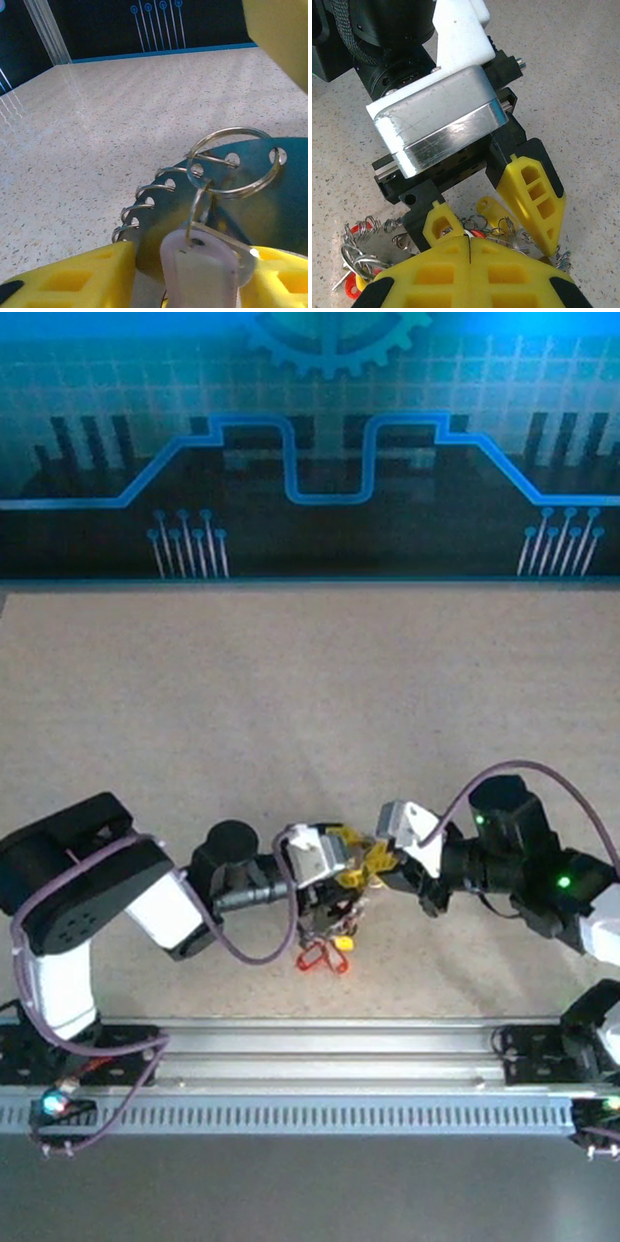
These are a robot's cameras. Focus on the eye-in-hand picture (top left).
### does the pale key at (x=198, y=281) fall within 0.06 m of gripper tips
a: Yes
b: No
a

